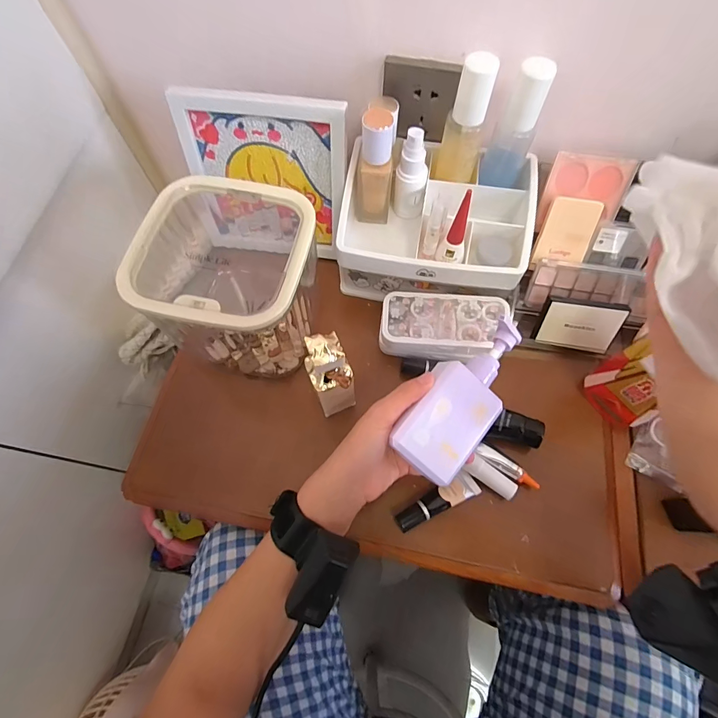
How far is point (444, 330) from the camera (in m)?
0.405
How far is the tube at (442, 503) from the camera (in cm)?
36.4
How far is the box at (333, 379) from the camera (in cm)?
35.1
